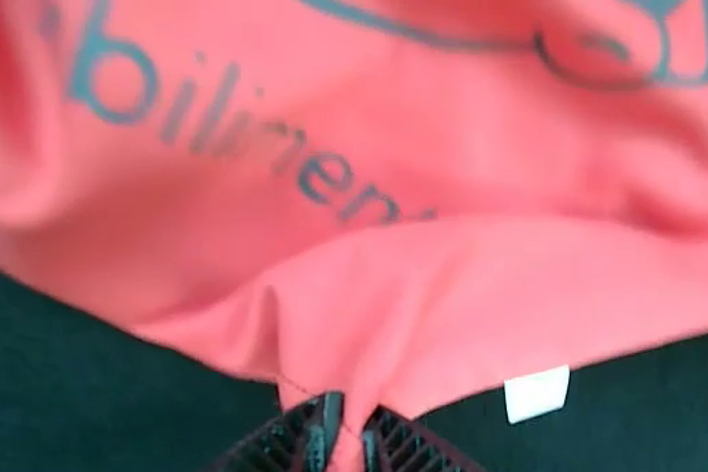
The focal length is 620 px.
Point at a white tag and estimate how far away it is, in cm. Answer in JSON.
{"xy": [537, 394], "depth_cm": 17.9}
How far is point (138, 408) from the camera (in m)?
0.179
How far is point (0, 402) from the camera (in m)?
0.179
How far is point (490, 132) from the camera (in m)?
0.147
